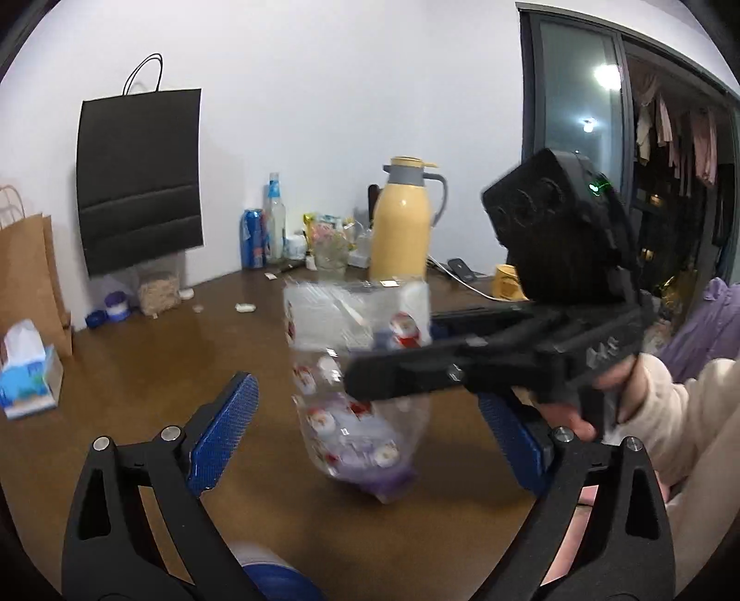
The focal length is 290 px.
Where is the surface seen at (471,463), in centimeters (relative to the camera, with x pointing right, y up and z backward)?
(10.9, -17.9, -24.9)

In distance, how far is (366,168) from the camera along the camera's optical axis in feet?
3.558

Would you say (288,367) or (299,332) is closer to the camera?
(299,332)

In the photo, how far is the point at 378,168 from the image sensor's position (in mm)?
1152

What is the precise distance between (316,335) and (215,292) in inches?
23.17

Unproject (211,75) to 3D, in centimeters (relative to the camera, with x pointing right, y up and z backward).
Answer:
(-38.1, 53.5, -46.0)

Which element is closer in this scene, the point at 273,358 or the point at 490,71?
the point at 273,358

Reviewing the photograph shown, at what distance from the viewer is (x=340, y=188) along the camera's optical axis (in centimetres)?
100.1

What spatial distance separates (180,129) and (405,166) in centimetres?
48.1

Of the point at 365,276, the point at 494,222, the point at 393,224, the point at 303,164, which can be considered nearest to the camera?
the point at 494,222

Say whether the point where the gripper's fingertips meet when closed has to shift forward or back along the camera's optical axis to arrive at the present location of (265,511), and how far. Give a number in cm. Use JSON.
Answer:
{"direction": "forward", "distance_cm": 5.4}

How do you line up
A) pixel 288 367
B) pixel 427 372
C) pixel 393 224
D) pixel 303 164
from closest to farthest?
pixel 427 372 < pixel 288 367 < pixel 393 224 < pixel 303 164

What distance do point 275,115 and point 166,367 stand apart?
0.707 meters

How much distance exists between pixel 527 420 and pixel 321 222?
0.862 m

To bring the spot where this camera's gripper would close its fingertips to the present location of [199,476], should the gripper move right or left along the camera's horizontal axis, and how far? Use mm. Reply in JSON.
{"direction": "left", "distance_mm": 48}

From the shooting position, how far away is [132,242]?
371 millimetres

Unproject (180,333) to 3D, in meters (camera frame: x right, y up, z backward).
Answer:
(-0.332, -0.070, -0.425)

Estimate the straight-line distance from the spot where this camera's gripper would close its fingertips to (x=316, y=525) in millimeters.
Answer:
174

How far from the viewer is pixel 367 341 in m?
0.102

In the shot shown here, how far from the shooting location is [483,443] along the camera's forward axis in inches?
10.78

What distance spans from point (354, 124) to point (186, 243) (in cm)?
79.3

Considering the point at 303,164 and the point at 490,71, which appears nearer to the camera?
the point at 303,164

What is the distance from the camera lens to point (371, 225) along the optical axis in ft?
3.901

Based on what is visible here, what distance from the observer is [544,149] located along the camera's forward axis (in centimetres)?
10.5

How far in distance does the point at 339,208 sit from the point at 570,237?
0.982 meters

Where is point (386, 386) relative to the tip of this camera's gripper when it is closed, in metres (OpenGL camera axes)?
(0.007, 0.001, 0.031)

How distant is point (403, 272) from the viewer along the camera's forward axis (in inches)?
25.68
